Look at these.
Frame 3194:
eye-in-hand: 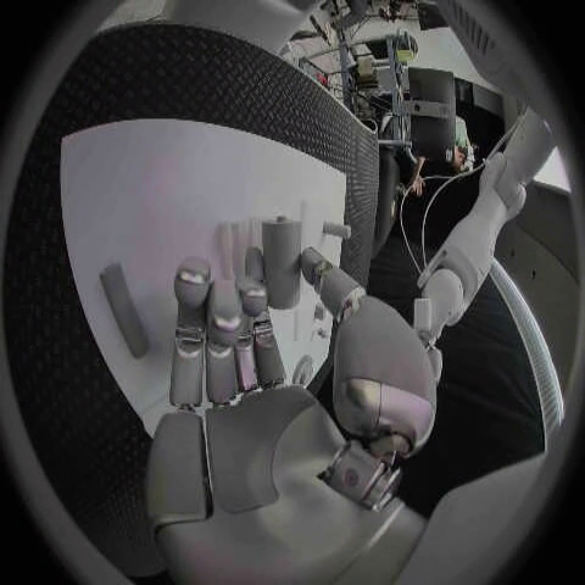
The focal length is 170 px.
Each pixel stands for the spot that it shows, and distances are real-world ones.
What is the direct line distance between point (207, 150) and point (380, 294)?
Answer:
1700mm
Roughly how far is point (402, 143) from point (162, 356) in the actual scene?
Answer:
1251mm
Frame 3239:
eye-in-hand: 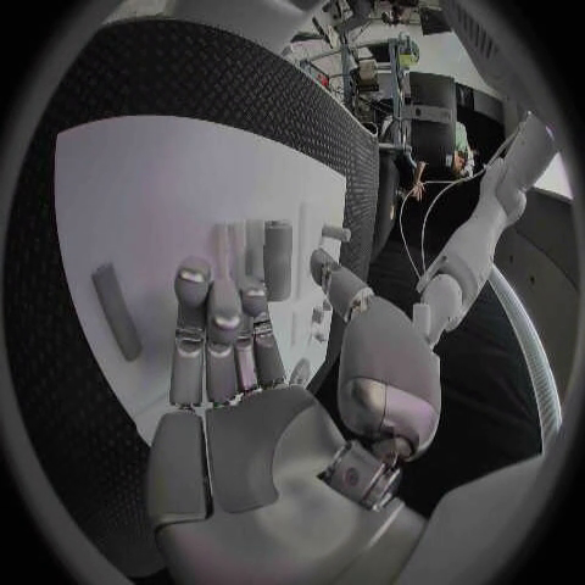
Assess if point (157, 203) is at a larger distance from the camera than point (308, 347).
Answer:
No
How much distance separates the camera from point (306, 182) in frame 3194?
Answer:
192mm
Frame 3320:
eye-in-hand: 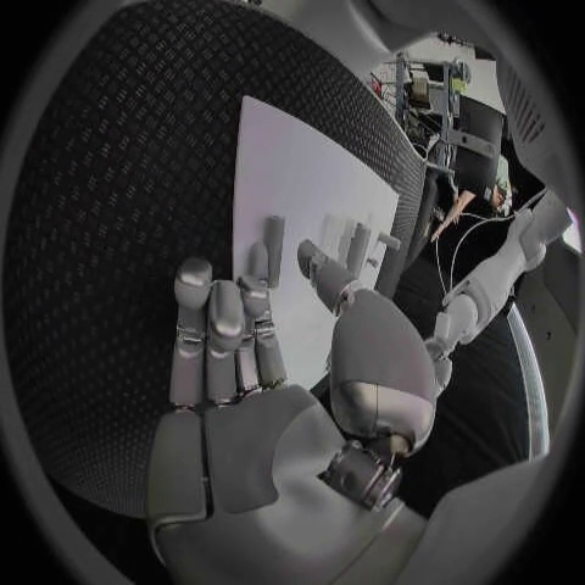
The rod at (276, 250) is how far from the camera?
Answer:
135mm
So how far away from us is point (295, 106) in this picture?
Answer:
104mm
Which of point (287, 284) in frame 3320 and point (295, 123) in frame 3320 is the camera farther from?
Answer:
Point (287, 284) in frame 3320
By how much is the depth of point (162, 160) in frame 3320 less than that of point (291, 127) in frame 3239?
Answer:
83mm
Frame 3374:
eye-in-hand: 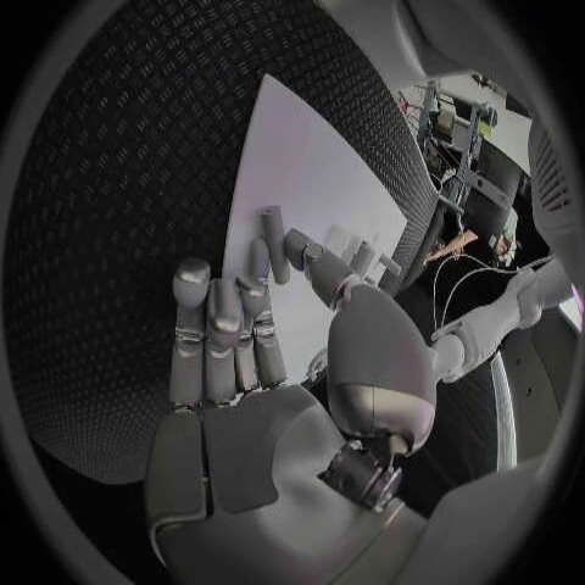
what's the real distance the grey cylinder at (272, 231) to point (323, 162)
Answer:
64mm
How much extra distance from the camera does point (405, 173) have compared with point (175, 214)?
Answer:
129mm
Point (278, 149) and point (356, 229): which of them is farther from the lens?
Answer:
Point (356, 229)
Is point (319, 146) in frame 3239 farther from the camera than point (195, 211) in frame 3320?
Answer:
Yes
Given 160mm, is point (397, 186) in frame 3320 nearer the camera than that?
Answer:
No
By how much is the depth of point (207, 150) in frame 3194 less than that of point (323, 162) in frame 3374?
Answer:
22mm
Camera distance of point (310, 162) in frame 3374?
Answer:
112mm
